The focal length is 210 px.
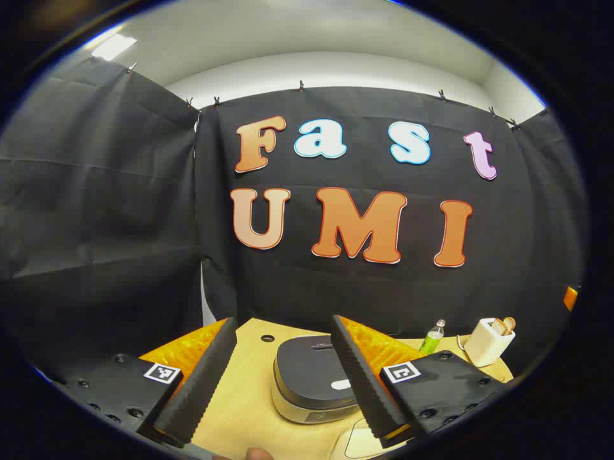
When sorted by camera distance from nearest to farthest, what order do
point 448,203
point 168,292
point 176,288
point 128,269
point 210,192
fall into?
point 128,269 < point 448,203 < point 168,292 < point 176,288 < point 210,192

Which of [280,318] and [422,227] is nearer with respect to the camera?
[422,227]

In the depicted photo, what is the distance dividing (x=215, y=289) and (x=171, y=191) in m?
0.667

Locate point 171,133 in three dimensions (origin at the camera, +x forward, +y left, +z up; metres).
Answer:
(0.781, 0.683, 0.588)

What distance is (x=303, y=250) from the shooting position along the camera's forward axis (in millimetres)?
854

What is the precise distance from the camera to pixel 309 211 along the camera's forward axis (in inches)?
32.98

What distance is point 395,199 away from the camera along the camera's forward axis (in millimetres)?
746

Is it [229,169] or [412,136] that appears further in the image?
[229,169]

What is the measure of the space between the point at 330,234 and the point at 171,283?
0.790 metres

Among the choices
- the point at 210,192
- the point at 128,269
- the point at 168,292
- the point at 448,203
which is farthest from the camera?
the point at 210,192

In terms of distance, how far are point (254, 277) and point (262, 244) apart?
19.5cm

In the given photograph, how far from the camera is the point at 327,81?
2.692 feet

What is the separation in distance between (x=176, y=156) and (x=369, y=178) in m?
0.949

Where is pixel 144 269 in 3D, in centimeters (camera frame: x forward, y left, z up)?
(64.8, 67.5, -19.4)

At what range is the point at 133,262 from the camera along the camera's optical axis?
1.950 feet

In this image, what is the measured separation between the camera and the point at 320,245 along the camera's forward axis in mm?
827

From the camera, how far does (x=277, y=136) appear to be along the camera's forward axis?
0.874m

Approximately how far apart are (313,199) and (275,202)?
0.167 meters

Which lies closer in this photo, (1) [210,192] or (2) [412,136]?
(2) [412,136]

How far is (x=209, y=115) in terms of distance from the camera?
0.969 meters

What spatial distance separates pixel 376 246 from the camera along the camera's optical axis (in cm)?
77.0

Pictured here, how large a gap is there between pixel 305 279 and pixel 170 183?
0.833 meters

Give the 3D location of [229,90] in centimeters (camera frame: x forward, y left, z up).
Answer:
(95.1, 45.6, 103.0)
